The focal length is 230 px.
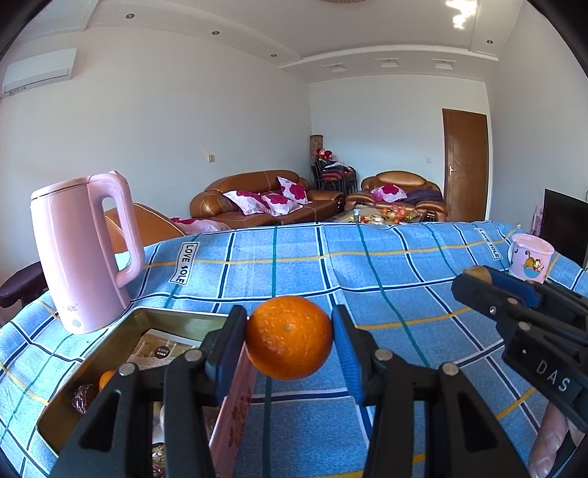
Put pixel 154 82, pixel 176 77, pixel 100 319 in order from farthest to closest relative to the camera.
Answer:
pixel 176 77 > pixel 154 82 > pixel 100 319

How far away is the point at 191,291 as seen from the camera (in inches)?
12.61

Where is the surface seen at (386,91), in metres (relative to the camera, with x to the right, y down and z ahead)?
(1.733, -2.775, 3.444)

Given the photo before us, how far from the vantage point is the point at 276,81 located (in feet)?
10.832

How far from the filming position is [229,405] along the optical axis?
4.67 inches

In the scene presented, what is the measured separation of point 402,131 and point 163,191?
12.818 ft

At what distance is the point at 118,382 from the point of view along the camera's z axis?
0.050m

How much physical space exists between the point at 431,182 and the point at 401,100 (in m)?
1.640

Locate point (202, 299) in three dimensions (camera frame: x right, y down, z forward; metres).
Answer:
(-0.131, 0.086, 0.306)

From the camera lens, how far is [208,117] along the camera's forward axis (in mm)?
2413

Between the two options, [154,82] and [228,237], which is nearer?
[228,237]

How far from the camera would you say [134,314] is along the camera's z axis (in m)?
0.207

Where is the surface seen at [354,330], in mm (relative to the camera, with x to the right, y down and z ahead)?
(27, 40, 94)

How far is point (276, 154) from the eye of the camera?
357.2 cm

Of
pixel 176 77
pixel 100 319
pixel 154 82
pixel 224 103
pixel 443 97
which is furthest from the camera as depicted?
pixel 443 97

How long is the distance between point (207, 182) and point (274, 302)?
2.757 metres

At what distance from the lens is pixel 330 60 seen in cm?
302.1

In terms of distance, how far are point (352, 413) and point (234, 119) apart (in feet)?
10.701

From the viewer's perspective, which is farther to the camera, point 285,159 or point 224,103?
point 285,159

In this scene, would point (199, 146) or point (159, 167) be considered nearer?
point (159, 167)

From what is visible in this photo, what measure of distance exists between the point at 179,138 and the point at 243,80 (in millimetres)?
1421

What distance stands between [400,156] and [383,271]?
409.7cm

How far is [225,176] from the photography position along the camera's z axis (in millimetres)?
2788
